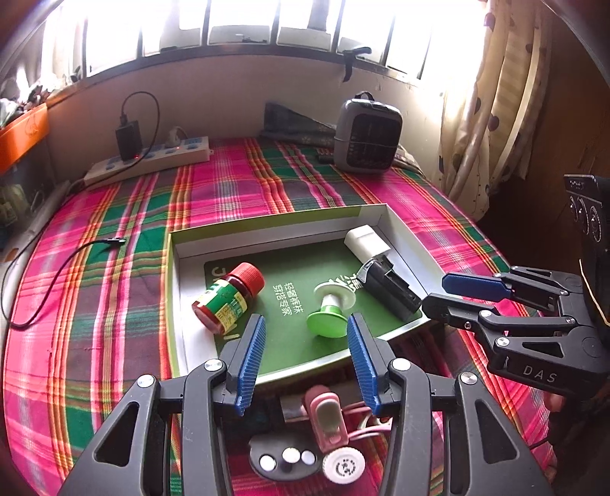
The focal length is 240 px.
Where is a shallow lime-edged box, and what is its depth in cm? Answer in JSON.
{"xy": [299, 250], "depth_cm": 24.2}
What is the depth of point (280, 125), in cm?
44.5
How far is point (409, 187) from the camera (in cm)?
40.2
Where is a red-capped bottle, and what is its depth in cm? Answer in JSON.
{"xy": [229, 297], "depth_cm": 15.9}
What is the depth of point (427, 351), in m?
0.18
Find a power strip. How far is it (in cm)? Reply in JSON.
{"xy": [193, 150], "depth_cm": 34.2}
